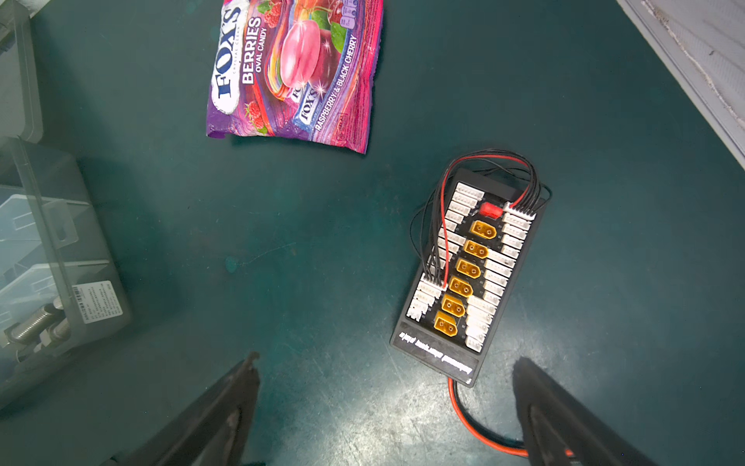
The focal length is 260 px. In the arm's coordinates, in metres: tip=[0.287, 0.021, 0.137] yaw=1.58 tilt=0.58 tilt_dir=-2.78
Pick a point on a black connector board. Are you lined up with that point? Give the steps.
Black connector board: at (472, 274)
Where the gripper would land: (412, 307)
Error right in the image ≈ 0.042 m
Error up in the image ≈ 0.026 m
Image right, in the arm's axes = (cos(yaw), sin(yaw)) = (cos(1.58), sin(1.58)) = (-0.009, 1.000)
Image up, in the arm's axes = (-sin(yaw), cos(yaw)) = (-1.000, -0.009)
Move = error right · image right + error up · image up = 0.042 · (-0.009, 1.000) + 0.026 · (-1.000, -0.009) = (-0.026, 0.042) m
Goal = tip + move = (0.287, 0.021) + (-0.026, 0.042) = (0.261, 0.063) m
Distance to move = √((-0.026)² + 0.042²) = 0.049 m
Lined up (within 0.02 m)? 0.049 ≥ 0.02, so no
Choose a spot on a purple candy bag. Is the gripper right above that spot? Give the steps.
Purple candy bag: at (294, 68)
Where the gripper would land: (412, 307)
Error right in the image ≈ -0.092 m
Error up in the image ≈ 0.178 m
Image right, in the arm's axes = (cos(yaw), sin(yaw)) = (cos(1.58), sin(1.58)) = (-0.009, 1.000)
Image up, in the arm's axes = (-sin(yaw), cos(yaw)) = (-1.000, -0.009)
Move = error right · image right + error up · image up = -0.092 · (-0.009, 1.000) + 0.178 · (-1.000, -0.009) = (-0.177, -0.094) m
Goal = tip + move = (0.287, 0.021) + (-0.177, -0.094) = (0.110, -0.073) m
Distance to move = √((-0.177)² + (-0.094)²) = 0.200 m
Lined up (within 0.02 m)? 0.200 ≥ 0.02, so no
